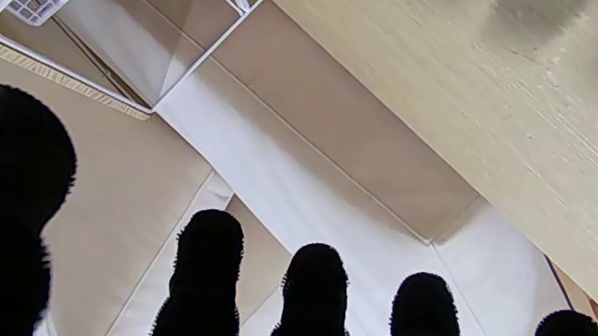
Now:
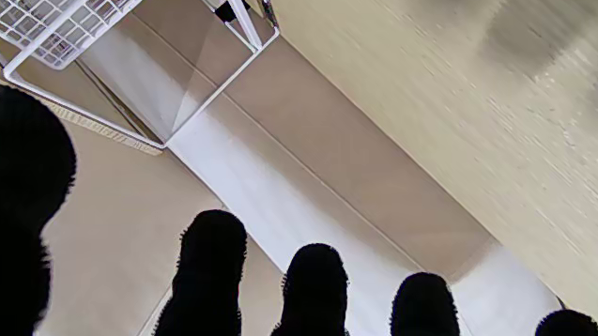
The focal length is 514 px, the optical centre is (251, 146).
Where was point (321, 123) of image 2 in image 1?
[310, 86]
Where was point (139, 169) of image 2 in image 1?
[129, 136]
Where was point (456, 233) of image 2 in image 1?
[445, 193]
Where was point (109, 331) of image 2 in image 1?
[99, 295]
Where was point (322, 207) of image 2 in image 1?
[312, 171]
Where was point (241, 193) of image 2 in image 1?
[231, 158]
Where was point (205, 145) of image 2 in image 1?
[193, 109]
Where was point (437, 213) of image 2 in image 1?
[426, 175]
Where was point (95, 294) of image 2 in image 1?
[84, 258]
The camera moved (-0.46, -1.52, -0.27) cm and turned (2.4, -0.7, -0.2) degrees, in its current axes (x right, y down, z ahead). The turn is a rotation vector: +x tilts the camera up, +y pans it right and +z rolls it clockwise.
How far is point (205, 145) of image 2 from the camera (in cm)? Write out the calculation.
Same point in image 1: (193, 109)
Lens distortion: small
Without the rotation = (193, 109) rotated by (-2.4, 0.7, 0.2) degrees = (200, 130)
Parallax in y = 130 - 145 = -15 px
Pixels from centre = 130 - 146 = -16 px
Depth = (focal length * move down - pixels from centre * move ahead) / parallax = (514 * (-1.52) - (-16) * (-0.27)) / (-15) = (-781.28 - 4.32) / (-15) = -785.6 / (-15) = 52.4 cm
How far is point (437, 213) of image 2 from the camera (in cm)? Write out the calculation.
Same point in image 1: (426, 175)
Lens distortion: small
Without the rotation = (426, 175) rotated by (-2.4, 0.7, 0.2) degrees = (433, 197)
Parallax in y = 197 - 213 = -16 px
Pixels from centre = 197 - 146 = 51 px
Depth = (focal length * move down - pixels from centre * move ahead) / parallax = (514 * (-1.52) - 51 * (-0.27)) / (-16) = (-781.28 - (-13.77)) / (-16) = -767.51 / (-16) = 48.0 cm
